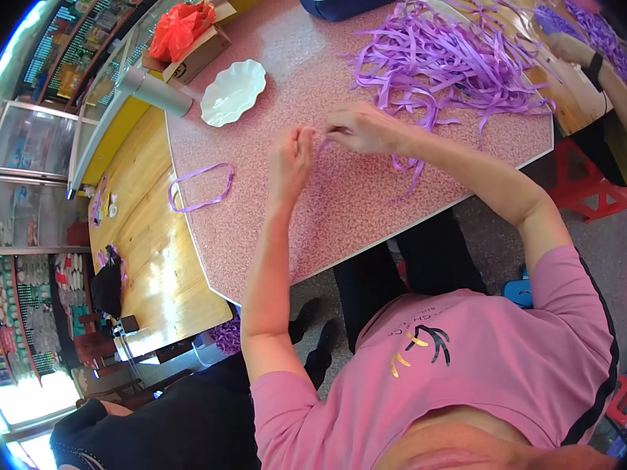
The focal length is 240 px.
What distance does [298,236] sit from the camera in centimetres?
42.9

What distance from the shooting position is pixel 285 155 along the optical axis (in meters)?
0.34

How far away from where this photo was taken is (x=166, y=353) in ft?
3.72

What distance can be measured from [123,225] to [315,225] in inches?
30.74

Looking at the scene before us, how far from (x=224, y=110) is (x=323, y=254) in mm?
399

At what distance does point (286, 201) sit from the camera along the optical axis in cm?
34.6

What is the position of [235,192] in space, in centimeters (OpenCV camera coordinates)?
(-16.2, -8.9, 47.9)

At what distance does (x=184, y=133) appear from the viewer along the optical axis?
542mm

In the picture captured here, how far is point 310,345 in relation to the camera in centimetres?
119.3

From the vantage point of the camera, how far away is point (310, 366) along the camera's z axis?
93.3 centimetres

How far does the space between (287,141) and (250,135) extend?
0.18 meters

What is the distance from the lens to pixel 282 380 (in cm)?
25.5

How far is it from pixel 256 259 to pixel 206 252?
0.21 metres

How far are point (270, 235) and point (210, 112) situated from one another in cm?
38.0

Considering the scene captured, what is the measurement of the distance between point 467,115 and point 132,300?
1.09 m

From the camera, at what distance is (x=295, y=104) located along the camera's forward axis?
437 mm

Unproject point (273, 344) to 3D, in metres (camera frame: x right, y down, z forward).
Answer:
(-0.060, 0.163, 0.330)

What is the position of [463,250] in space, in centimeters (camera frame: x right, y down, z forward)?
(33.3, 3.2, 46.3)
